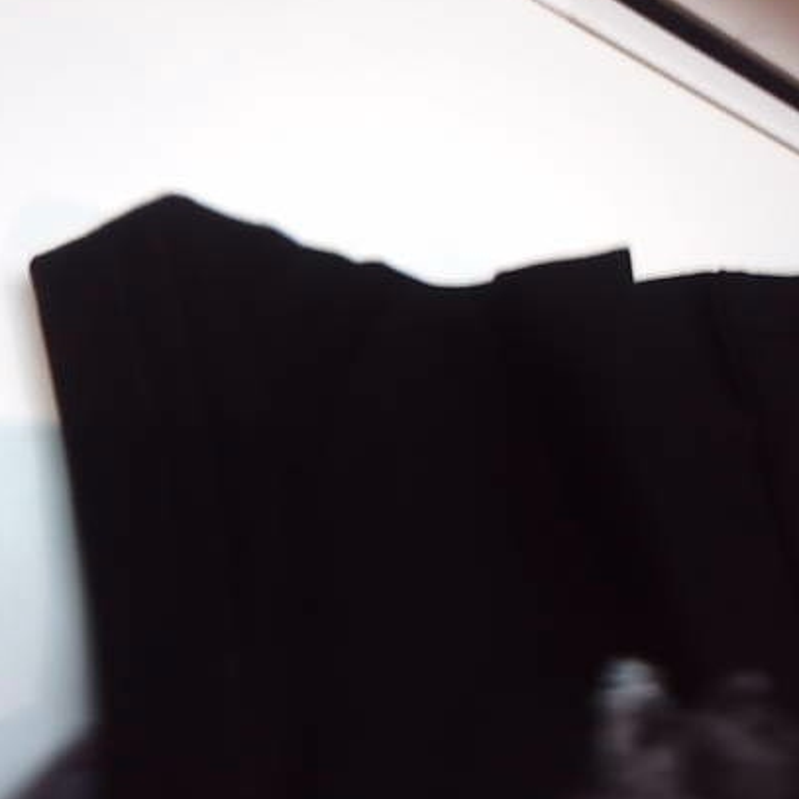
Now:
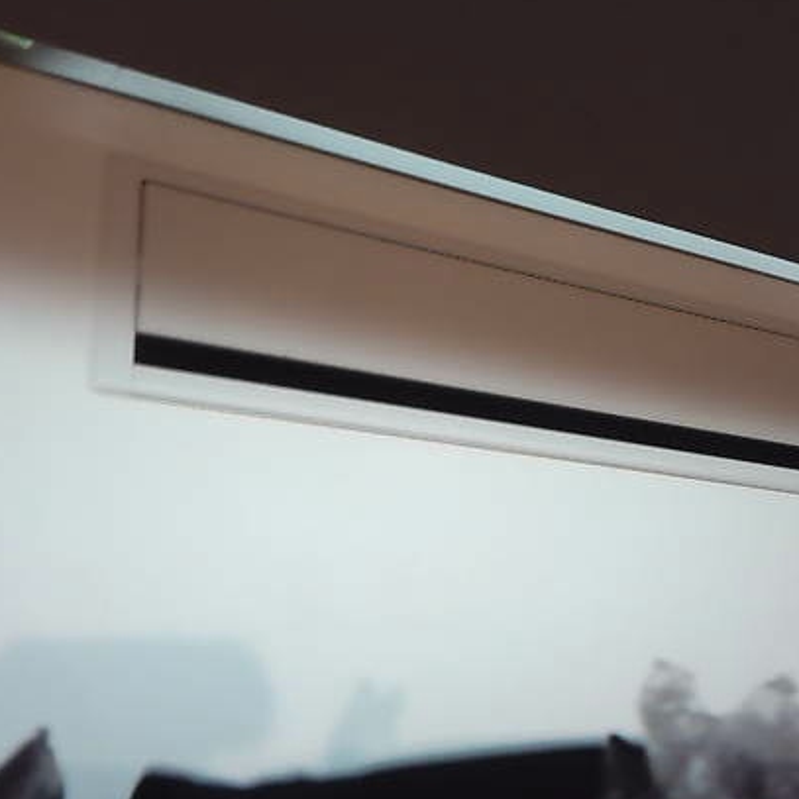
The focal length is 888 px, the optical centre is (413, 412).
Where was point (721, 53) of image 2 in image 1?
out of view
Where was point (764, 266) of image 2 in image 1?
out of view
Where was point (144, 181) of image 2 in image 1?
out of view
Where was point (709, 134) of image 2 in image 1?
out of view
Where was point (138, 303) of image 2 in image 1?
out of view
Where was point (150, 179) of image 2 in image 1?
out of view
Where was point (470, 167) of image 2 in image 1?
out of view
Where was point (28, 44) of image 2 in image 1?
out of view
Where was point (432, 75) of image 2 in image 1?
out of view
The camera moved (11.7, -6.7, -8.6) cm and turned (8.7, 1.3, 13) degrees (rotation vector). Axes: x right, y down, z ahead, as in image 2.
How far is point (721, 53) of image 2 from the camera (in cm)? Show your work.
In image 1: out of view, so can't triangulate
Depth ≈ 38.4 cm
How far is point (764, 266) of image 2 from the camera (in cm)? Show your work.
In image 1: out of view, so can't triangulate
Depth ≈ 54.5 cm
